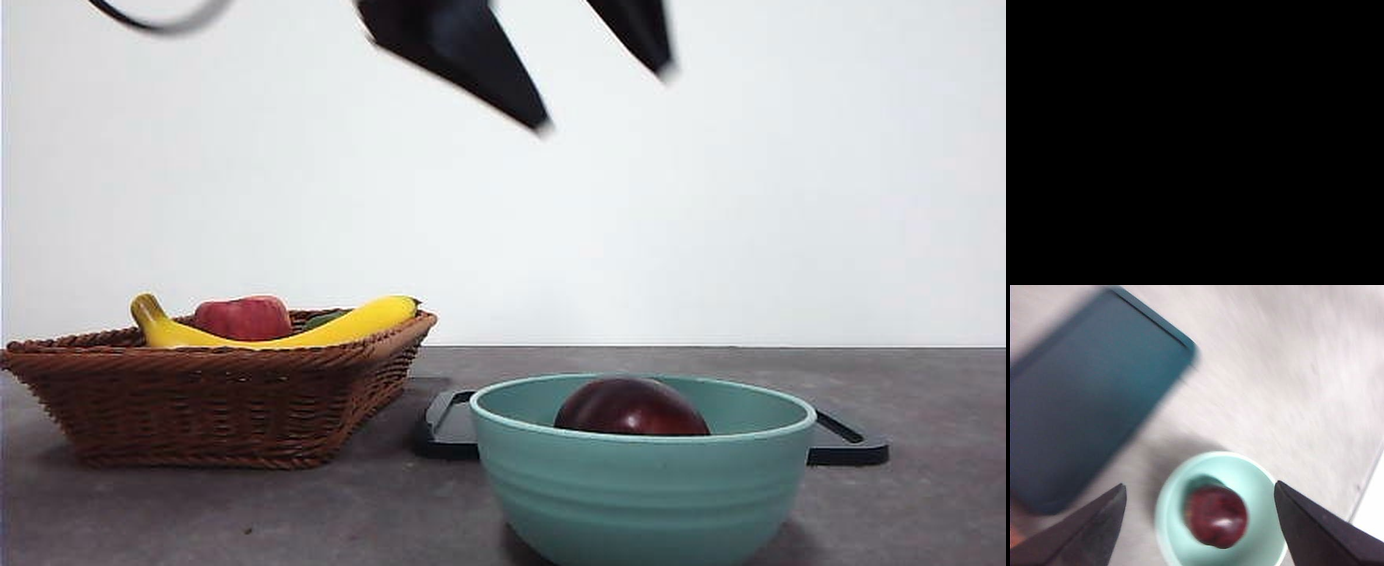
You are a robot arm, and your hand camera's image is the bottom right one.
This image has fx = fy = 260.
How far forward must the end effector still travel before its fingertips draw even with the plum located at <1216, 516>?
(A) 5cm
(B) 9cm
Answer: B
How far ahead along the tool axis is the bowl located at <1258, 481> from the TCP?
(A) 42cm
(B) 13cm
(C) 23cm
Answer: B
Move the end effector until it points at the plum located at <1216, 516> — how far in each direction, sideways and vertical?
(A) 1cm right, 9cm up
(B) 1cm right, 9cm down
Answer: B
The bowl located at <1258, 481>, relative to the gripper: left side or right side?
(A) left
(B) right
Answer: B
